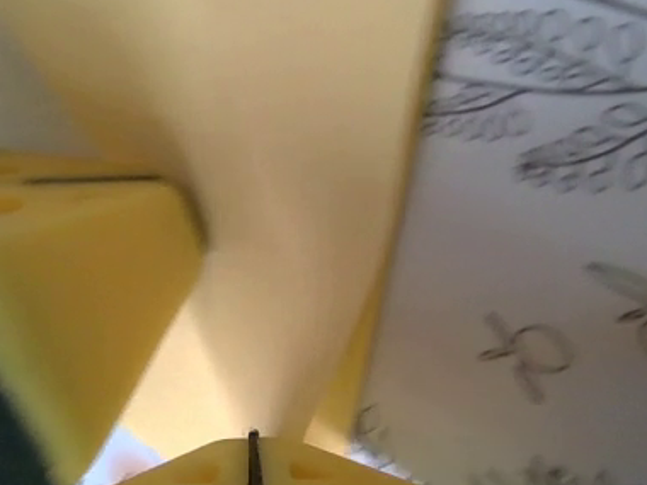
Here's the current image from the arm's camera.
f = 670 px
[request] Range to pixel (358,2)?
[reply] 7.2cm
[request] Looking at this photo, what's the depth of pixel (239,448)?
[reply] 8.5cm
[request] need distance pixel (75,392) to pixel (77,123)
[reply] 5.3cm
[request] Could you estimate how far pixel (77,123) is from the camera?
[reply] 11.2cm
